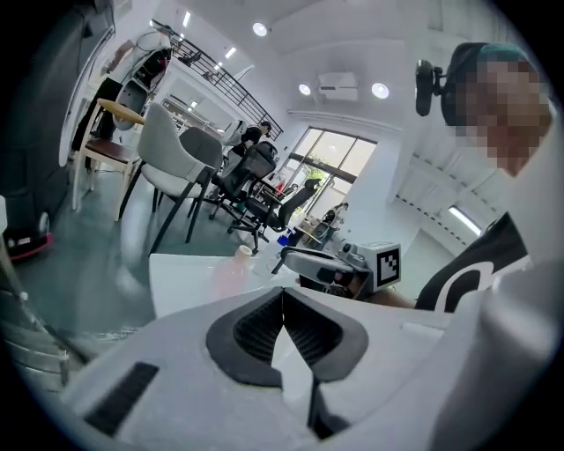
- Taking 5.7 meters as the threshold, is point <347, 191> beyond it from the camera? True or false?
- False.
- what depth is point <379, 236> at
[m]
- ~3.27 meters.
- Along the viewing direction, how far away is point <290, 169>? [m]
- ~5.72 meters.
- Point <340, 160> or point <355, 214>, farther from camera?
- Point <340, 160>.
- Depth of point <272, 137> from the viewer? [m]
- ~5.89 meters.
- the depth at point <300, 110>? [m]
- ~5.10 meters.
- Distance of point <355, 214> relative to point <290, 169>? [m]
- ~3.45 meters.
